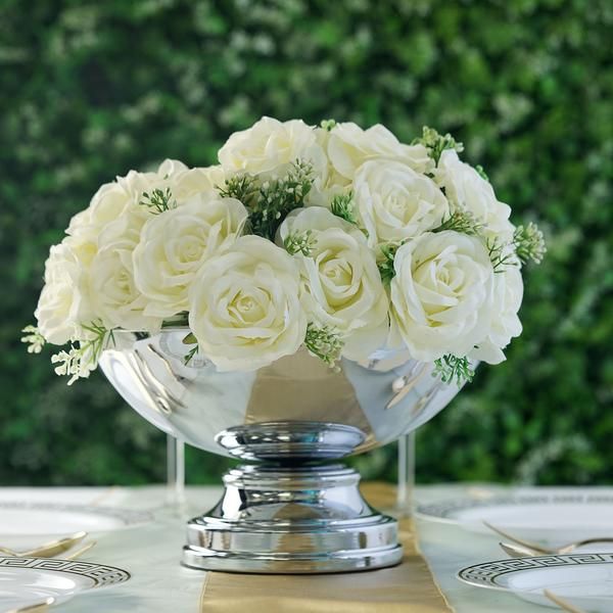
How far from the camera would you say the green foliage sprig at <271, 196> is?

4.0 ft

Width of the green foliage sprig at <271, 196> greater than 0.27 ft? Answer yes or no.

No

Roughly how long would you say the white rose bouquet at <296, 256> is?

1.2 ft

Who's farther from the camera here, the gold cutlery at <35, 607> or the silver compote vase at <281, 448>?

The silver compote vase

